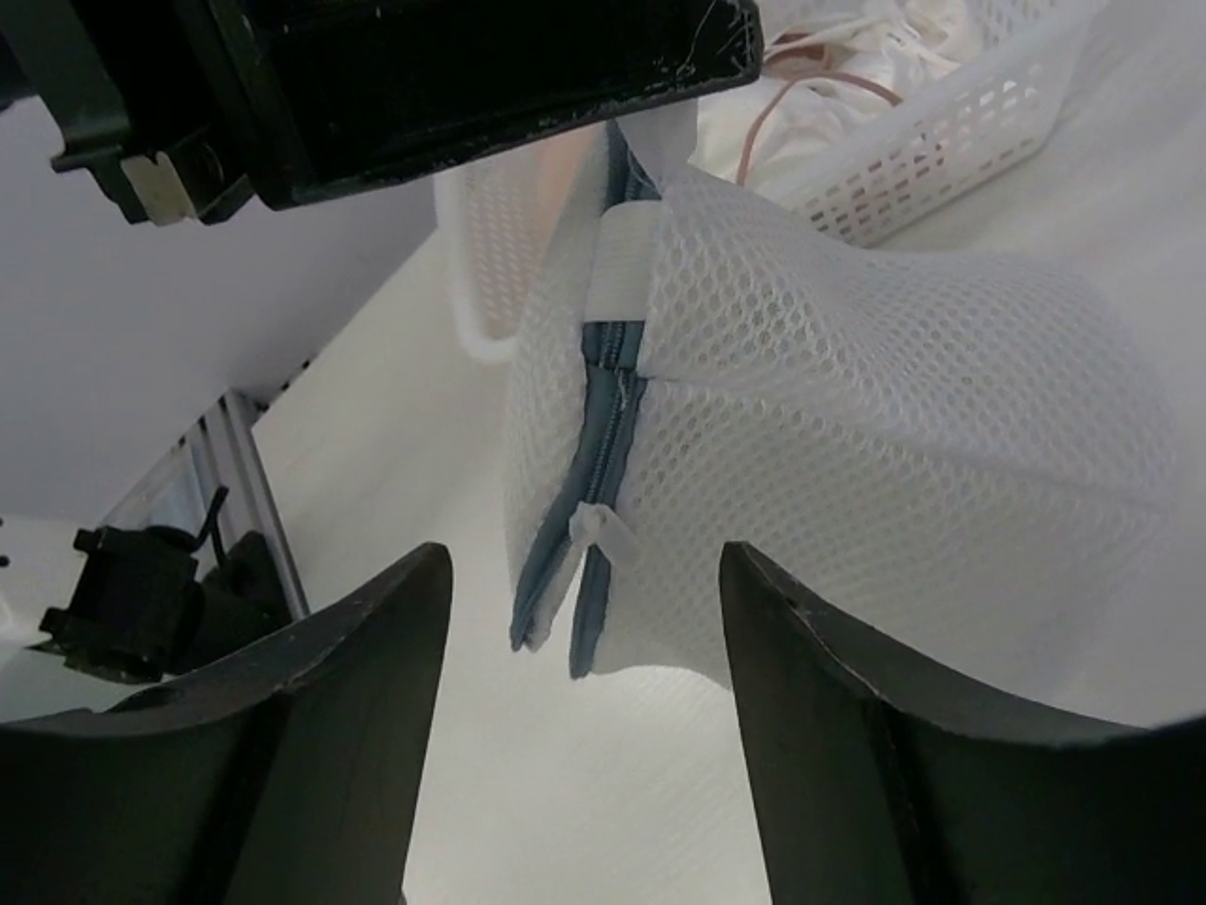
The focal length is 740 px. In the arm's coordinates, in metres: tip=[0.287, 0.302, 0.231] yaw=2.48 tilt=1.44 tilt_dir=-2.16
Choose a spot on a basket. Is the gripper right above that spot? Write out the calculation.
Basket: at (990, 114)
Spot straight below the gripper: (692, 635)
Offset right in the image ≈ 0.128 m
Offset up in the image ≈ 0.246 m
Image right, in the arm's axes = (cos(yaw), sin(yaw)) = (cos(2.48), sin(2.48)) = (-0.789, 0.614)
Image up, in the arm's axes = (-sin(yaw), cos(yaw)) = (-0.614, -0.789)
Move = offset right × image right + offset up × image up = 0.128 × (-0.789, 0.614) + 0.246 × (-0.614, -0.789) = (-0.252, -0.116) m
Goal = tip + move = (0.287, 0.302) + (-0.252, -0.116) = (0.035, 0.186) m
Length of the move = √((-0.252)² + (-0.116)²) = 0.277 m
Lined up (within 0.02 m)? 0.277 ≥ 0.02, so no
